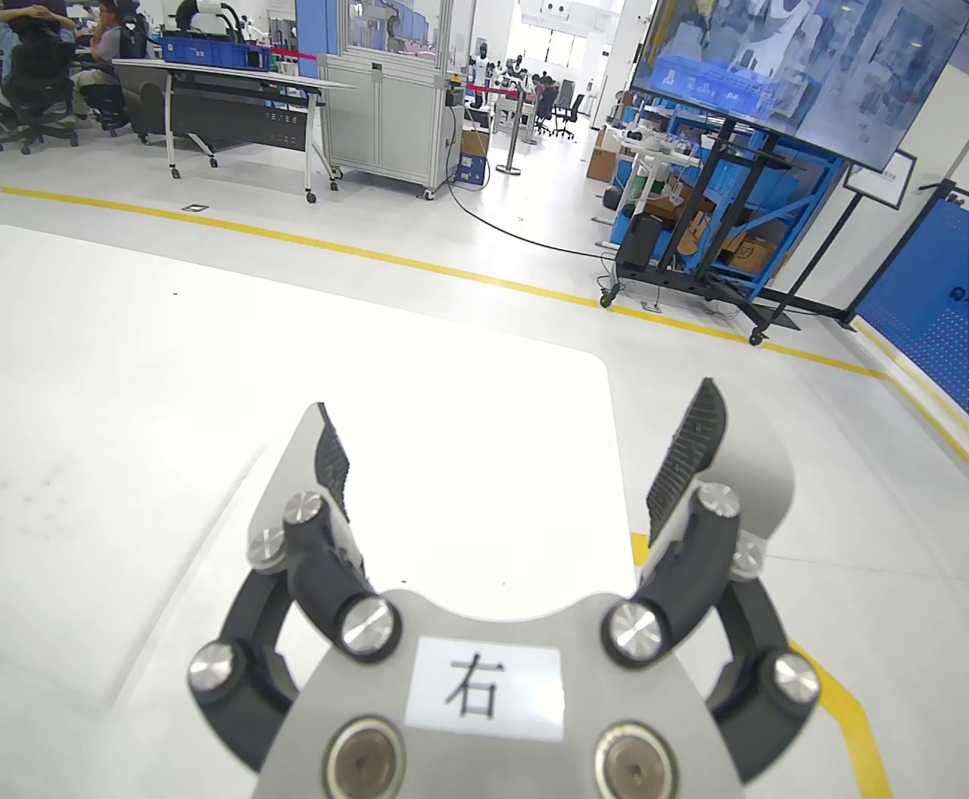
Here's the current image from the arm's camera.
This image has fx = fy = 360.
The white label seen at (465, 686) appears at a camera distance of 0.053 metres.
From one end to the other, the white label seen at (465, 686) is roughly 0.023 metres.
